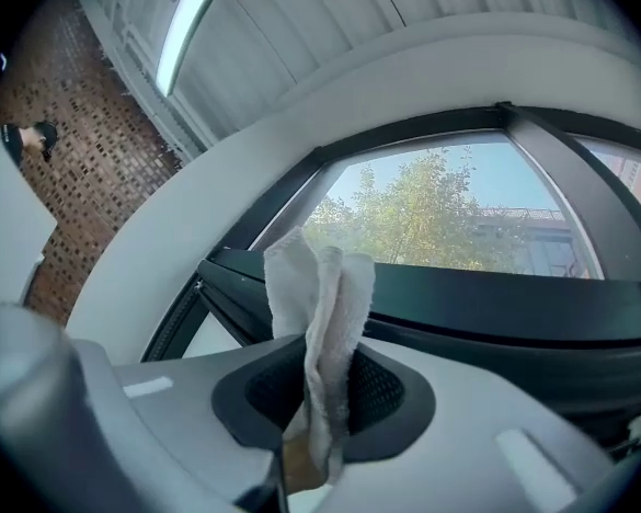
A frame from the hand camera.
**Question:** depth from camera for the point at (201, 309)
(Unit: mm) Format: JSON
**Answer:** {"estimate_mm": 425}

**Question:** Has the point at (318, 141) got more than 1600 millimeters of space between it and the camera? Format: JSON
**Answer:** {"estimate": false}

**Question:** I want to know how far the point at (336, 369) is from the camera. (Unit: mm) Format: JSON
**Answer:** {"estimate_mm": 88}

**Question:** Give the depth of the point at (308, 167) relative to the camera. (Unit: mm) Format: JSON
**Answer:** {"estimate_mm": 764}

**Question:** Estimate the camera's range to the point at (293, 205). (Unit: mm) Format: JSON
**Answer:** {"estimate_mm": 675}

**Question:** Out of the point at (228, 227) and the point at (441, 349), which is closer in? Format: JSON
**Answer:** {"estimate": "point at (441, 349)"}

